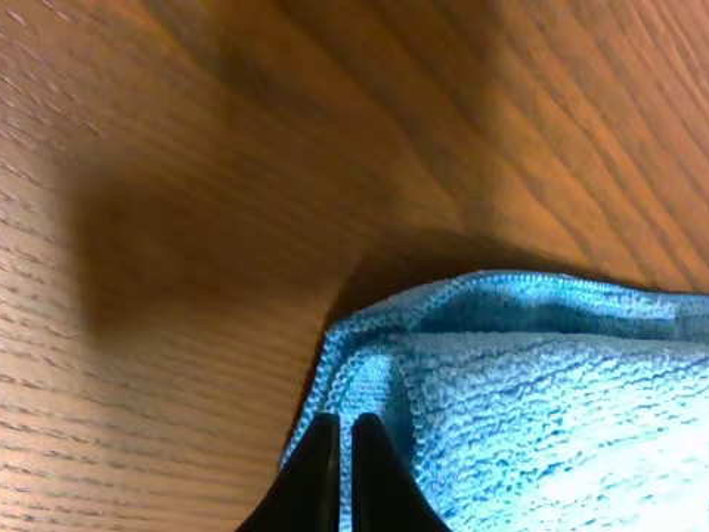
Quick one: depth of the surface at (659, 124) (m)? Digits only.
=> 0.173
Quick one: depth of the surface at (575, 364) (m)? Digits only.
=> 0.129
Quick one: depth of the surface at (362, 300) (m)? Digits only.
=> 0.134
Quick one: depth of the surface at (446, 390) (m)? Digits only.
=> 0.106
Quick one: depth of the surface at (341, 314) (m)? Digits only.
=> 0.131
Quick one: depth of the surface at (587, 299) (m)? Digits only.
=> 0.167
